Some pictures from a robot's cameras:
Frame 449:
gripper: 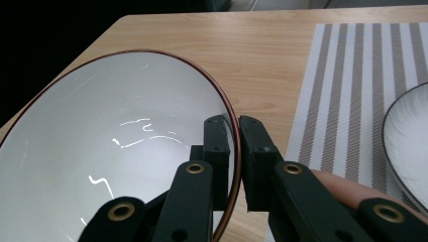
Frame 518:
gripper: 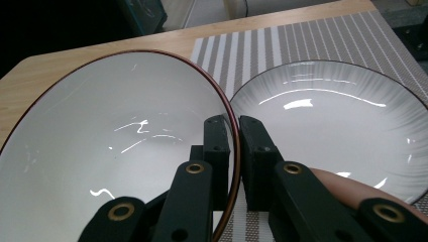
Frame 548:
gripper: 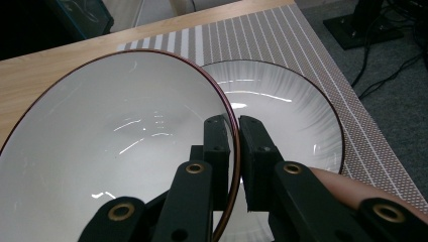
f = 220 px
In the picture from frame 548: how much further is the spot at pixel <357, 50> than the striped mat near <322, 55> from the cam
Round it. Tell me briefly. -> Estimated 35 inches.
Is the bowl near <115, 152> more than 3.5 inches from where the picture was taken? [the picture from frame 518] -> yes
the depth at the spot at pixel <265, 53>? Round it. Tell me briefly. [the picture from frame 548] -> Looks like 11 inches.
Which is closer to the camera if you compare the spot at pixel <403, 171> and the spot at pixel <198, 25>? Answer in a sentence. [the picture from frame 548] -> I'd say the spot at pixel <403, 171>.
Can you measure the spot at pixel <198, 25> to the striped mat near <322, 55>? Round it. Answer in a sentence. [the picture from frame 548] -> I get 8 inches.
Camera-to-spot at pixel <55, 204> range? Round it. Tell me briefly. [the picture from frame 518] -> Close to 6 inches.
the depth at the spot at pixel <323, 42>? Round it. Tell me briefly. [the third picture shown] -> 49 inches.
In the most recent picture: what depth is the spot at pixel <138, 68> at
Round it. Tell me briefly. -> Depth: 6 inches.
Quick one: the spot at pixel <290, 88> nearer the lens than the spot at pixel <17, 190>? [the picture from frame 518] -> no
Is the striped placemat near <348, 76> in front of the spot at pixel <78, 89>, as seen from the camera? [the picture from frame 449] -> no
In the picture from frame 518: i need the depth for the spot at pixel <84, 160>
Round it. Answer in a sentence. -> The camera is 7 inches from the spot at pixel <84, 160>.
